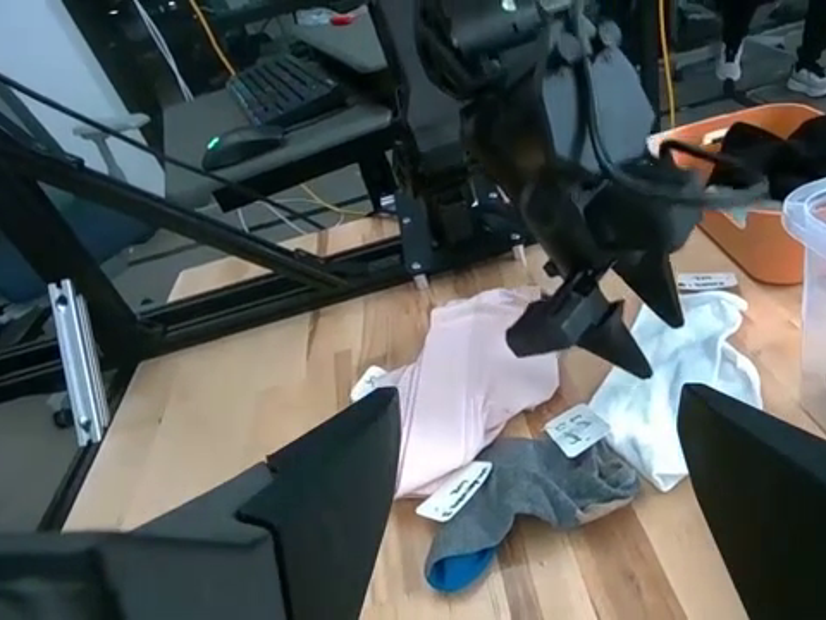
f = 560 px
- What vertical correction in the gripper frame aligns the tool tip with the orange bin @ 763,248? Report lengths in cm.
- Down 5.8 centimeters.
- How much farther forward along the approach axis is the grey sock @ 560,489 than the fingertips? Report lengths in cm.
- Approx. 18.4 centimeters.
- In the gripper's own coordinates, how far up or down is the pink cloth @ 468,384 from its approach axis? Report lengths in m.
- Down 0.139 meters.
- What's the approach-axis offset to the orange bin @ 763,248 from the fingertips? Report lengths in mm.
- Approx. 348 millimeters.
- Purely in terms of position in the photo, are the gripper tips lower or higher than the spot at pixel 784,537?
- Higher.
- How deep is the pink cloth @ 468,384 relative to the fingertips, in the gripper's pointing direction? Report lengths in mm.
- Approx. 267 millimeters.
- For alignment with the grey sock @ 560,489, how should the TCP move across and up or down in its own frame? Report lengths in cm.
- Right 2.7 centimeters, then down 16.7 centimeters.
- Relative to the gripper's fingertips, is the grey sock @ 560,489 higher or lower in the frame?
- Lower.
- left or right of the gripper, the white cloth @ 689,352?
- Right.
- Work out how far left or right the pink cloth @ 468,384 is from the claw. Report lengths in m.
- Left 0.032 meters.
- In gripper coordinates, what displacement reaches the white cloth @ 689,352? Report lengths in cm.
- Right 13.5 centimeters, then down 12.4 centimeters, then forward 29.1 centimeters.
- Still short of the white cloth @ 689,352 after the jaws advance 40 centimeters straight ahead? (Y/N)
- N.
